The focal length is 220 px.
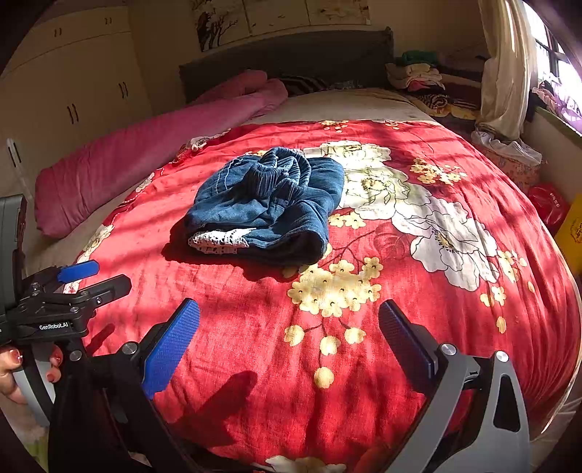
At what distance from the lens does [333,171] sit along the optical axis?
31.2cm

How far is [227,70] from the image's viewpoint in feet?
5.468

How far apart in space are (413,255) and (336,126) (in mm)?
507

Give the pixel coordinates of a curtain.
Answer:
(506, 65)

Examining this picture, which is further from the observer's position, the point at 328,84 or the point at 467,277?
the point at 328,84

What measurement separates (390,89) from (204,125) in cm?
156.7

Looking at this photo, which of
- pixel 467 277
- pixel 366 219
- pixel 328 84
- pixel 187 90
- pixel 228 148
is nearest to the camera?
pixel 467 277

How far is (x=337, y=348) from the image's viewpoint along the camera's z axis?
16.1 centimetres

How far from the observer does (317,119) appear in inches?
28.30

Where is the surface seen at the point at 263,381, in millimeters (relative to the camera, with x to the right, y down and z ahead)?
(-20, 113, 152)

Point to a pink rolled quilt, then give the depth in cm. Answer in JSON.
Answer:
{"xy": [145, 156], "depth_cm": 58.9}

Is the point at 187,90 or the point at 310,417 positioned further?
the point at 187,90

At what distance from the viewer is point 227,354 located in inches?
6.74

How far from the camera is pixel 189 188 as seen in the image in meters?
0.421

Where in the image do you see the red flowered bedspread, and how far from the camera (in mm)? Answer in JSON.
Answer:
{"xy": [363, 345], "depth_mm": 156}

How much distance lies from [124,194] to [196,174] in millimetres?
333

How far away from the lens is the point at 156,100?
2.007 metres

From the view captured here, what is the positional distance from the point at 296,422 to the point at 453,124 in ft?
5.767

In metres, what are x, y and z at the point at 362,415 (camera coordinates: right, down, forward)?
(0.056, 0.133, 0.123)

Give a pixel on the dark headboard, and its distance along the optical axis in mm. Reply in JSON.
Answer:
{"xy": [291, 55], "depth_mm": 1490}

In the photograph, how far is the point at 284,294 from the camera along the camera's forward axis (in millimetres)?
207
